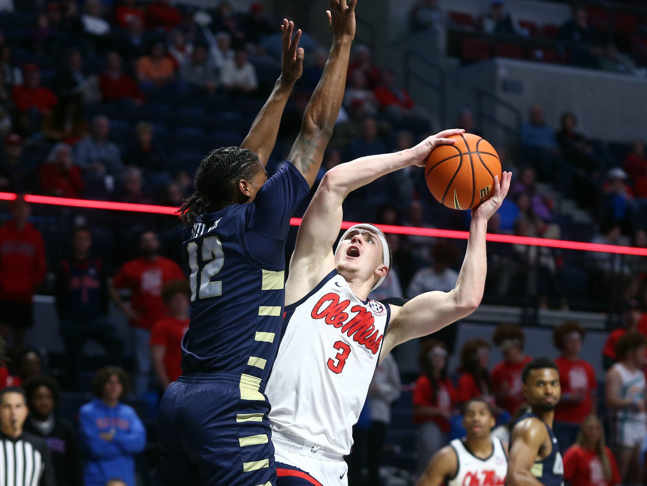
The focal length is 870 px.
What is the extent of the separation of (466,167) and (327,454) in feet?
4.80

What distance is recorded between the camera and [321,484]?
367 cm

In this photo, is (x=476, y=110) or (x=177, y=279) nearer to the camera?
(x=177, y=279)

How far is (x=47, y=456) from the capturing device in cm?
654

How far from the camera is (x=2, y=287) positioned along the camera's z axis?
27.9 feet

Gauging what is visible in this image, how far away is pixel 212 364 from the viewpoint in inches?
128

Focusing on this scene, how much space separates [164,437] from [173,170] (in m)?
8.12

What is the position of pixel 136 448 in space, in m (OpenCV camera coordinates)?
(-1.58, 1.74, 7.37)

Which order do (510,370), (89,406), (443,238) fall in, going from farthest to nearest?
(443,238), (510,370), (89,406)

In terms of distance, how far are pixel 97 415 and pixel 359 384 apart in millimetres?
4163

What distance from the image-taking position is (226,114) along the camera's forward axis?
12834 mm

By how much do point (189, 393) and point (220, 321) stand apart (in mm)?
288

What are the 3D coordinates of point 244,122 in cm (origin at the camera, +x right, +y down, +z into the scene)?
(-116, -176, 1277)

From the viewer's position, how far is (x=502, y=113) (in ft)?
53.5

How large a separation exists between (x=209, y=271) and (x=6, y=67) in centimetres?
875

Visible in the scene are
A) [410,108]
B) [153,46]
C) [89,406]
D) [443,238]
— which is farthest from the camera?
[410,108]

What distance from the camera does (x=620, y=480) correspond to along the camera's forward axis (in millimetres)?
9342

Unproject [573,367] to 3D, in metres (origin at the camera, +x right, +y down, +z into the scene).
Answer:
(2.67, 1.32, 9.32)

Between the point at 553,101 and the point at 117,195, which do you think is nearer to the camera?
the point at 117,195

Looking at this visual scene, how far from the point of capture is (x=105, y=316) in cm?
867

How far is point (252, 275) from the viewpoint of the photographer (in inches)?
131

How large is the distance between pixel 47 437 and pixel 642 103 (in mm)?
14107

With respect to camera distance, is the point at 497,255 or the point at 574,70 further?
the point at 574,70
